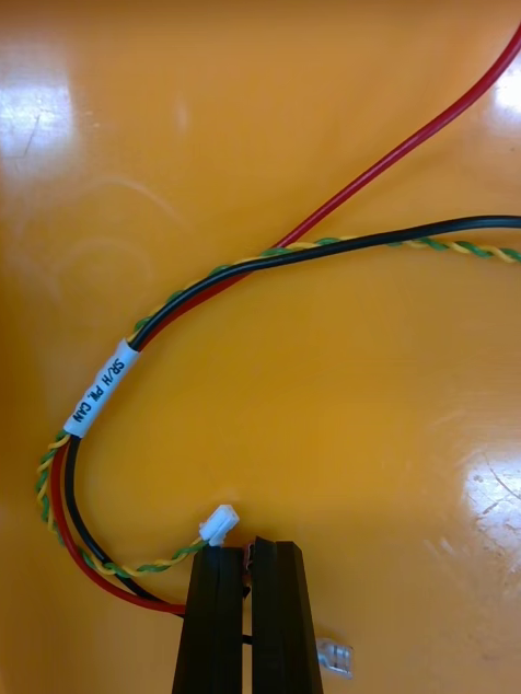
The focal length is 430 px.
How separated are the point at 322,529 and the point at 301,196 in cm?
8.3

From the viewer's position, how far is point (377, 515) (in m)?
0.111

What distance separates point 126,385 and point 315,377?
0.046 m

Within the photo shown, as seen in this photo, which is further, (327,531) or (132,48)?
(327,531)

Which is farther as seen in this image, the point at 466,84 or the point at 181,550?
the point at 181,550

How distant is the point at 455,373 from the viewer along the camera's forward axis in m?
0.101

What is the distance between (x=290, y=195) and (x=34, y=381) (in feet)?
0.256

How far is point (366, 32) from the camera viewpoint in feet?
0.289

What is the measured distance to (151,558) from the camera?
0.117 m

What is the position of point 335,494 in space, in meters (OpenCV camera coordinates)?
(0.019, 0.037, 0.110)

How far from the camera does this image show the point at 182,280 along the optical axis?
3.99 inches

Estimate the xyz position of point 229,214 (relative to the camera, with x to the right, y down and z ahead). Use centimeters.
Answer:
(-0.7, -3.0, 9.8)

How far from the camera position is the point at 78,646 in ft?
0.416

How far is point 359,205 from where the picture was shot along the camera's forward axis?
96mm

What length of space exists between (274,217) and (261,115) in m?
0.022

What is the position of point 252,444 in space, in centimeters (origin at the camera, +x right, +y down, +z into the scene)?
(-0.2, 2.4, 10.7)

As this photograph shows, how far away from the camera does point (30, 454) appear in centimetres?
11.2

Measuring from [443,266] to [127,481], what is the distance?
93 mm

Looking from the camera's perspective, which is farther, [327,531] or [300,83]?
[327,531]

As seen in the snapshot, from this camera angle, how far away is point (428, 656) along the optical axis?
12.3 cm
